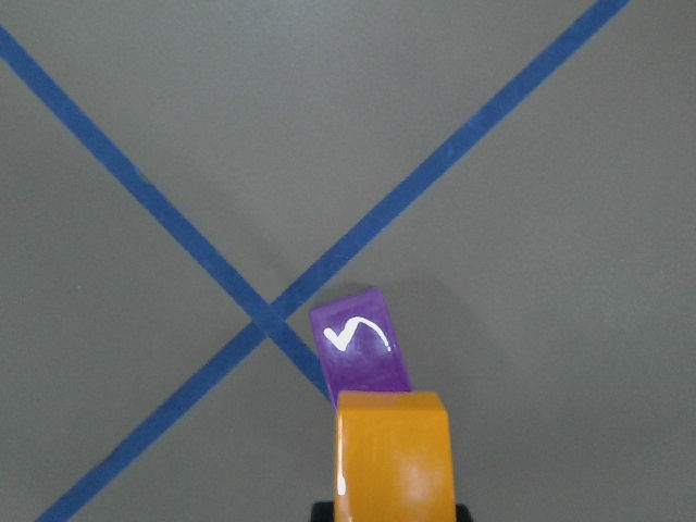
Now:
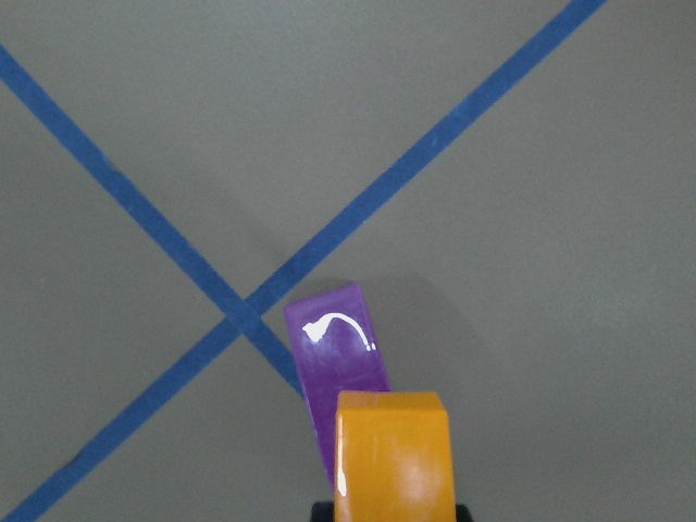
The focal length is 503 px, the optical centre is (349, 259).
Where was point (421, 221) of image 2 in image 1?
[438, 228]
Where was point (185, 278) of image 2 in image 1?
[213, 284]
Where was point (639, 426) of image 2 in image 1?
[650, 423]
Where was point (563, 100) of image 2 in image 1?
[574, 110]
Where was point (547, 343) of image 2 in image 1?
[560, 343]
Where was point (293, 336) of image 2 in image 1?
[317, 338]
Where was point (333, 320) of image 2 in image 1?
[355, 323]
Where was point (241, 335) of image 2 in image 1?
[267, 337]
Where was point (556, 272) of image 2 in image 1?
[568, 275]
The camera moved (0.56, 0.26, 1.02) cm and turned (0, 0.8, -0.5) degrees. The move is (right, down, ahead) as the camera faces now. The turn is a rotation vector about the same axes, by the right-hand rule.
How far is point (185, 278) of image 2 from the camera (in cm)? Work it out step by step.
Match in image 1: (213, 284)
Lens distortion: small
Corrected for the turn = (213, 284) rotated by (0, -0.8, 0.5) degrees = (205, 283)
Parallax in x = 205 - 185 = 20 px
Pixels from centre = 205 - 349 = -144 px
Depth = (focal length * move right - pixels from centre * move ahead) / parallax = (503 * 0.56 - (-144) * 1.02) / 20 = (281.68 - (-146.88)) / 20 = 428.56 / 20 = 21.4 cm
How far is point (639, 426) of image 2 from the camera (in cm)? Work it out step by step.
Match in image 1: (650, 423)
Lens distortion: small
Corrected for the turn = (650, 423) rotated by (0, -0.8, 0.5) degrees = (639, 424)
Parallax in y = 424 - 426 = -2 px, too small to triangulate
Depth by eye ~ 21.2 cm
